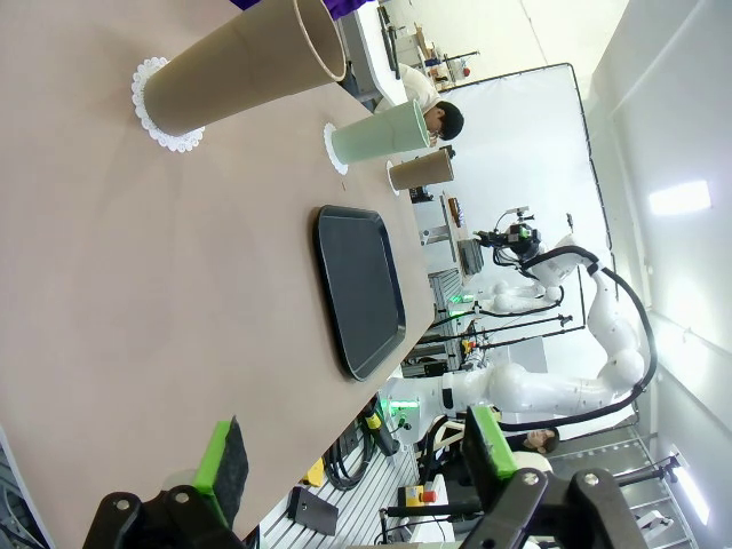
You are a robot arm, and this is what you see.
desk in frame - YES
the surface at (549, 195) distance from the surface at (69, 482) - 315.8 centimeters
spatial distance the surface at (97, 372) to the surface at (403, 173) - 93.9 centimeters
